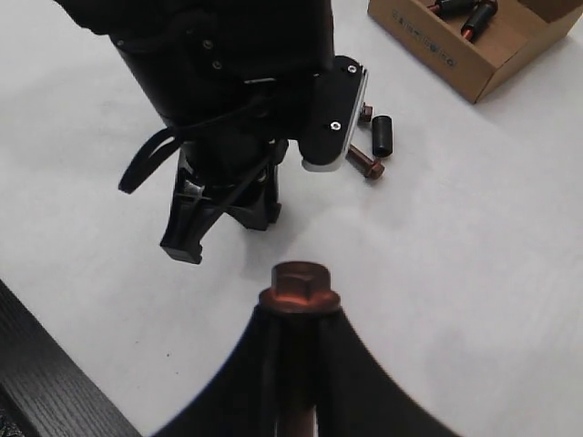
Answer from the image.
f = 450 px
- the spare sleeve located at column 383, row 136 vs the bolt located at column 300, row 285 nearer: the bolt
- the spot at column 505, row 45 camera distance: 455 mm
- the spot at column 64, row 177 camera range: 383 mm
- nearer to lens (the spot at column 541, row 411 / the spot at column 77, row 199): the spot at column 541, row 411
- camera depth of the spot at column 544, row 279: 358 mm
